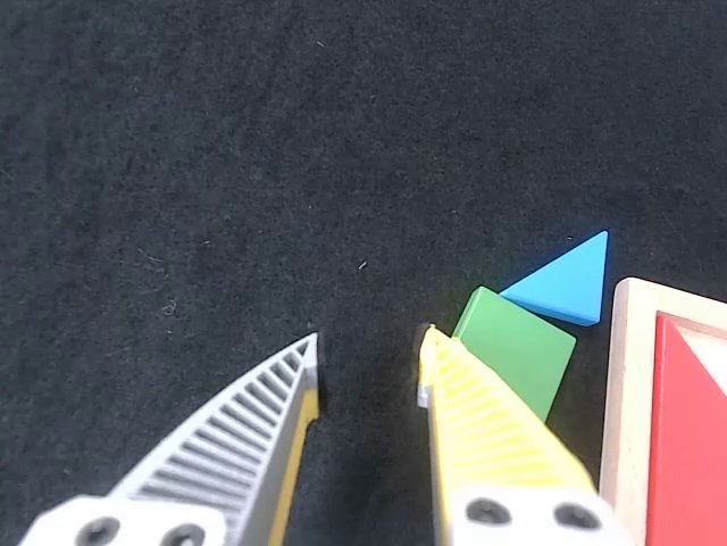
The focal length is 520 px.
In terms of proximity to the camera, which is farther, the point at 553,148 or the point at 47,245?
the point at 553,148

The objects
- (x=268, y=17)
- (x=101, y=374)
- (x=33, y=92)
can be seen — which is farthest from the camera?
(x=268, y=17)

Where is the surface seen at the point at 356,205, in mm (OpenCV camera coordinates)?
(2, -21, 179)

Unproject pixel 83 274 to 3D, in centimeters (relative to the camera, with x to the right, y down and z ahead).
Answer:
(-8.3, 0.3, 16.1)

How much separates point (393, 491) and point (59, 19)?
7.85 inches

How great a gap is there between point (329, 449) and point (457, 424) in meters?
0.061

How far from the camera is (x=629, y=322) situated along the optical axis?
0.554 ft

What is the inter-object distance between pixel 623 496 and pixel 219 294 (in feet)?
0.442

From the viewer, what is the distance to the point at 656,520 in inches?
5.85

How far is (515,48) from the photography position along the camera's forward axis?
0.210 m

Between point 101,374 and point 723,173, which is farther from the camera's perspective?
point 723,173

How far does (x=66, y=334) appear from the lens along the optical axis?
15.5cm

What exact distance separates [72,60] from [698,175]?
237 mm

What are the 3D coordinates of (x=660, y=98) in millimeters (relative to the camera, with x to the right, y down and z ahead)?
(125, -68, 210)

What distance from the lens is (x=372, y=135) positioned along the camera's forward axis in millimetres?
189

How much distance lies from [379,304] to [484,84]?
0.325 ft

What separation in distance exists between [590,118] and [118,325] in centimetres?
18.6

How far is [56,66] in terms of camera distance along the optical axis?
0.183 m

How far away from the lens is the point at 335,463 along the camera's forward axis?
0.501ft

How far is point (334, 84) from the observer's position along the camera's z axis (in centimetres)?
19.4

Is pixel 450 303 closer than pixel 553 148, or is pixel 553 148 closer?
pixel 450 303

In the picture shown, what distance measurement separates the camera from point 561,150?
0.197 metres

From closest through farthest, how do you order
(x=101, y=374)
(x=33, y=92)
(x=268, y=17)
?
(x=101, y=374), (x=33, y=92), (x=268, y=17)
